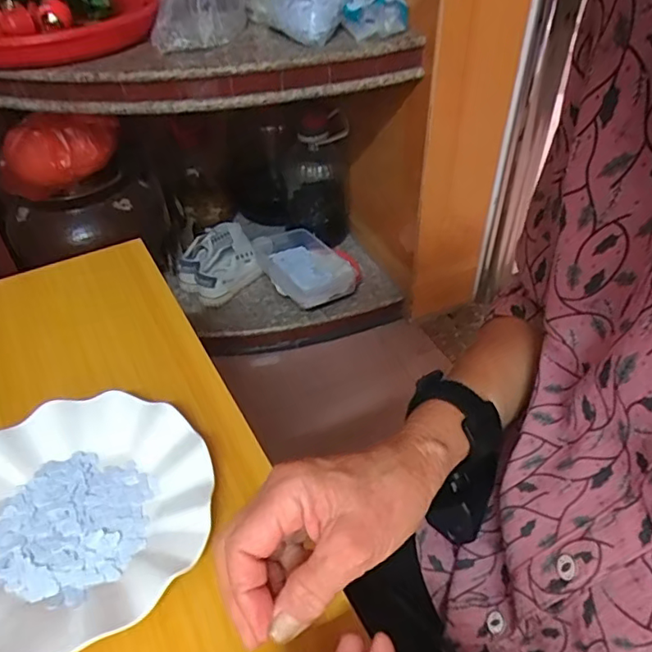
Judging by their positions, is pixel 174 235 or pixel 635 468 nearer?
pixel 635 468

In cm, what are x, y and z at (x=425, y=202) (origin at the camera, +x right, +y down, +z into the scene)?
(18.6, -23.2, 103.8)

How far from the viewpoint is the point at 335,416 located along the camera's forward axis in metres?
1.094

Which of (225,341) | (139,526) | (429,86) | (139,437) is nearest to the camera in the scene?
(139,526)

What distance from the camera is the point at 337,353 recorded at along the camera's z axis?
1.205 m

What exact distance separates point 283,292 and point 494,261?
468mm

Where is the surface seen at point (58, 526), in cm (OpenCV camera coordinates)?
(-18.2, 13.6, 37.2)

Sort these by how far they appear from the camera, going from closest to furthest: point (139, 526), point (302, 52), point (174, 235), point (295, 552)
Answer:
point (295, 552) → point (139, 526) → point (302, 52) → point (174, 235)

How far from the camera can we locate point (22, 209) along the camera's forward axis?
1.057 metres

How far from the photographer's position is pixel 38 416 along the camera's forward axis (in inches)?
16.67

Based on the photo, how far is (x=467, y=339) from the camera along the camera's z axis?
1.242 m

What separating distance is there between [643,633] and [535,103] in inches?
37.03

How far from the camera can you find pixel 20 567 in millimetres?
352

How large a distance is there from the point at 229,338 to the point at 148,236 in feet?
1.064

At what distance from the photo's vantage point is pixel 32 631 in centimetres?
31.8

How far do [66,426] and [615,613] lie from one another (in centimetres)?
38.0

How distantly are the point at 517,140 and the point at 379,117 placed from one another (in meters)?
0.261

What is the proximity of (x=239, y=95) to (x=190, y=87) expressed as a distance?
0.071 metres

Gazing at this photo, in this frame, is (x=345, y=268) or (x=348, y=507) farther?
(x=345, y=268)

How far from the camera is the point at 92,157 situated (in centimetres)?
104.0

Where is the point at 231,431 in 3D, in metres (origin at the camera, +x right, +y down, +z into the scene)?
(-0.075, 0.084, 0.436)

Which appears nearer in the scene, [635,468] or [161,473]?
[635,468]

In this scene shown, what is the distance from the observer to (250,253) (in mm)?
1286
